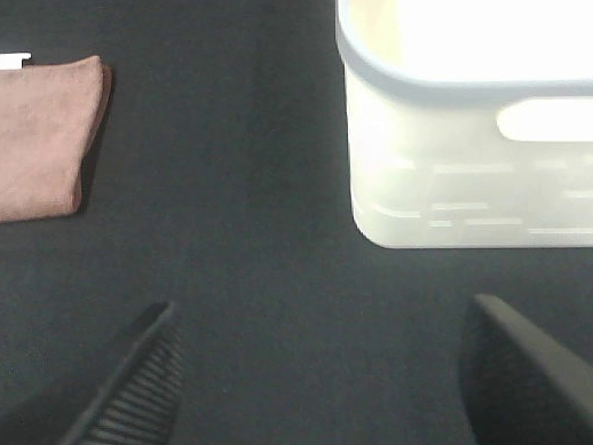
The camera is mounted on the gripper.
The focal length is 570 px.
Give me the range from the camera to point (463, 145). [metres] Round it. Number only.
=> 0.29
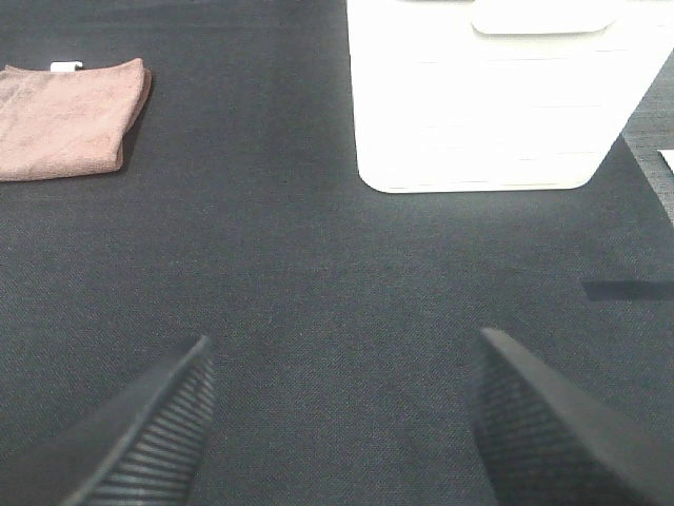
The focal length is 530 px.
Give me the range from the camera to point (216, 270). [metres] Round it. Number only.
=> 0.43
